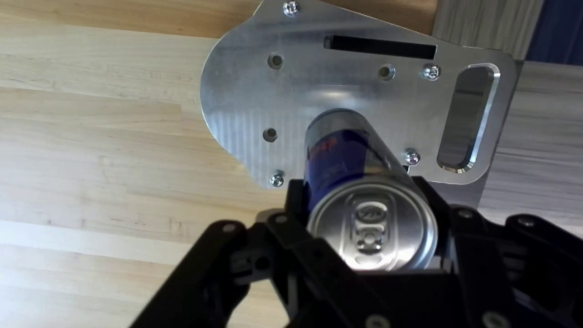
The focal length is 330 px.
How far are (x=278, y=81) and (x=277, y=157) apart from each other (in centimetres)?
7.5

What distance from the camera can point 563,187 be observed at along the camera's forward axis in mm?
1034

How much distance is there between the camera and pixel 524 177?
1030mm

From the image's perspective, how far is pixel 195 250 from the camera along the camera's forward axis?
0.349ft

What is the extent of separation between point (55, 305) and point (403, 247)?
49.8cm

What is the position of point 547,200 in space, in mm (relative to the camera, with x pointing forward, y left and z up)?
(1045, -790, -111)

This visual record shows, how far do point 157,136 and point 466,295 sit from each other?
0.331 meters

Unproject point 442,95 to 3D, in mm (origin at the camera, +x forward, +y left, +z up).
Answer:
(302, -134, 62)

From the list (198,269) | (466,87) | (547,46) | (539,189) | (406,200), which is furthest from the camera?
(539,189)

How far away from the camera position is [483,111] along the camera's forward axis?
30.7cm

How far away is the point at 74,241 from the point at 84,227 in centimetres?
2.6

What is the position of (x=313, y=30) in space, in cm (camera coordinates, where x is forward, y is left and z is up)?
(29.2, -1.6, 11.8)

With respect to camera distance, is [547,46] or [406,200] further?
[547,46]

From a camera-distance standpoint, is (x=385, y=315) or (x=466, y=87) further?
(x=466, y=87)

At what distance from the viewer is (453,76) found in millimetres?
295

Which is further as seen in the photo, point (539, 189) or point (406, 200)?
point (539, 189)

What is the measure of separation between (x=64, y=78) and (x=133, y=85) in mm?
71

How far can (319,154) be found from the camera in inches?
6.89

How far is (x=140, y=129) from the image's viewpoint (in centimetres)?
34.6

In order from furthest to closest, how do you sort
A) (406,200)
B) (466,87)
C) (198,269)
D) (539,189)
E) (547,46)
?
(539,189), (547,46), (466,87), (406,200), (198,269)

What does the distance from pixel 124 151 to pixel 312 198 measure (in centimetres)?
28.8

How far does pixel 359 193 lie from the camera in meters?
0.134

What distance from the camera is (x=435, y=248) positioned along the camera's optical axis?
0.138 metres
